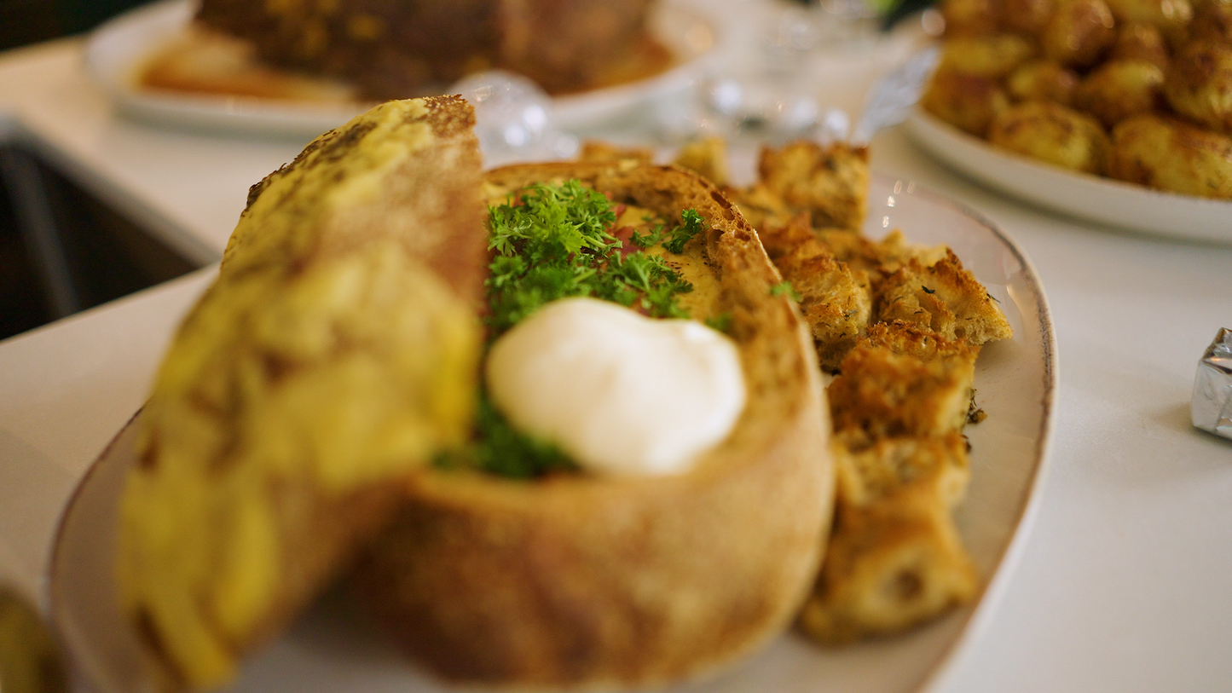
Q1. Depth-wise, the bread chunk at pixel column 887, row 573 or the blurred roasted potato at pixel column 1052, row 135: which comes first?
A1. The bread chunk.

Q2. Which one is closer up, the white sour cream dollop or the point at column 1139, row 326?
A2. The white sour cream dollop.

Q3. Along the viewing direction, how far away is the point at column 913, row 566?
A3. ~248 mm.

Q4. What's the camera's distance to the point at column 918, row 84?
A4. ~568 mm.

Q5. Looking at this photo, what's the depth of the point at column 671, row 464?
A5. ~236 mm.

Q6. Based on this photo, what's the distance between the bread chunk at pixel column 887, row 573 and the white sour cream dollop at pixel column 617, row 387?
A6. ~83 mm.

